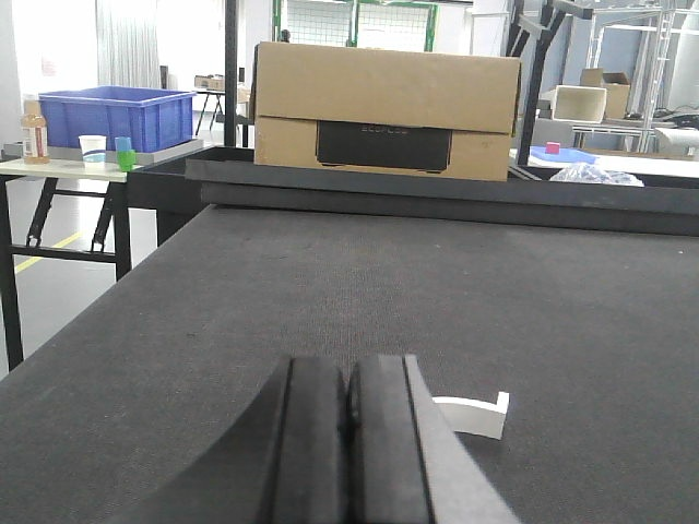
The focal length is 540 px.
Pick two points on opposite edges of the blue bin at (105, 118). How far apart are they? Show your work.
True size ≈ 45.9 cm
Edges: (43, 115), (191, 123)
Apparent size = √((191 − 43)² + (123 − 115)²) = 148 px
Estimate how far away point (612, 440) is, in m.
0.387
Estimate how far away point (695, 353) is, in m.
0.527
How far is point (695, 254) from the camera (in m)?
0.849
